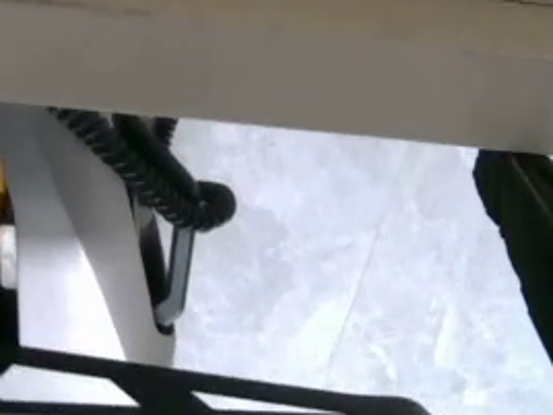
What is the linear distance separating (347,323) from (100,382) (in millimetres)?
732

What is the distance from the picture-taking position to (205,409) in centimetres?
31.0

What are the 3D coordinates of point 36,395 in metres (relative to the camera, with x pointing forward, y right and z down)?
(0.313, -0.115, 0.090)

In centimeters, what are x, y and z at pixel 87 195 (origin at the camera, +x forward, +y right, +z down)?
(52.1, -15.0, -1.0)

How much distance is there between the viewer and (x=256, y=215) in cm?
88.3

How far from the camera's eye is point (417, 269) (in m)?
0.969

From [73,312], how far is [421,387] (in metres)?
0.707

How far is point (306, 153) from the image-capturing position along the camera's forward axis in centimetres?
83.2

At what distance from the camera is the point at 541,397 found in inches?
45.71

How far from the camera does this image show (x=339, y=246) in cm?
93.3

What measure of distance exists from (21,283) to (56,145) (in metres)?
0.137

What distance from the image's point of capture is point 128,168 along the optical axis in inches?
19.92

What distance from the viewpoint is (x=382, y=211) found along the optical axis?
0.899 metres

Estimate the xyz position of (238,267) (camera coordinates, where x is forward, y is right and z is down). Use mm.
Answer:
(937, -55, 82)

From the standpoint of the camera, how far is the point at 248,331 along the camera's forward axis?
1.018 m
